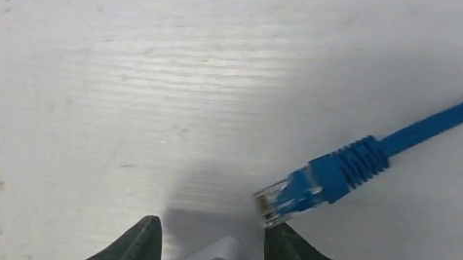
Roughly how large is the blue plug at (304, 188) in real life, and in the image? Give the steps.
Real size: about 4.5 cm
Edges: (258, 209), (385, 154)
Size in pixels = sqrt((385 - 258)^2 + (209 - 154)^2) = 138 px
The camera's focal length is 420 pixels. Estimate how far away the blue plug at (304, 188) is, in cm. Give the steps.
Distance from the camera = focal length * real size / size in pixels = 420 * 4.5 / 138 = 13.7 cm
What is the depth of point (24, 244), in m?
0.17
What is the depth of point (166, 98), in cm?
15.0
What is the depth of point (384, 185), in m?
0.14
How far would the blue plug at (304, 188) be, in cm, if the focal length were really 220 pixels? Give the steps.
Distance from the camera = focal length * real size / size in pixels = 220 * 4.5 / 138 = 7.2 cm
